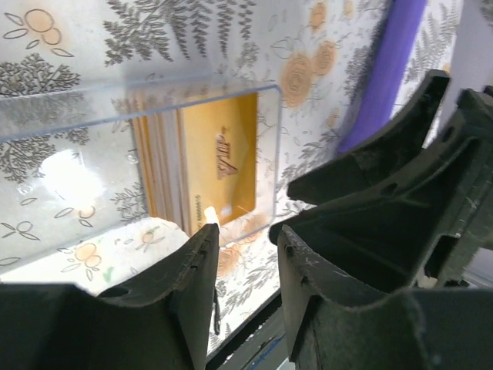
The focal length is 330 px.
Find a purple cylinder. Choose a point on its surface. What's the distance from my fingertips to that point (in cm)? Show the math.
Where the fingertips would meet: at (246, 230), depth ≈ 14.9 cm
Purple cylinder: at (375, 111), depth ≈ 35.2 cm
Ahead = object depth - fingertip depth = 35.2 - 14.9 = 20.3 cm
Right of the fingertips ≈ 13.5 cm
Down from the fingertips ≈ -10.1 cm
Straight-line distance = √(ahead² + right² + down²) = √(20.3² + 13.5² + (-10.1)²) = 26.4 cm
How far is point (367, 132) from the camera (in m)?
0.35
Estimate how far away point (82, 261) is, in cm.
21.0
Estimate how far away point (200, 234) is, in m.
0.13
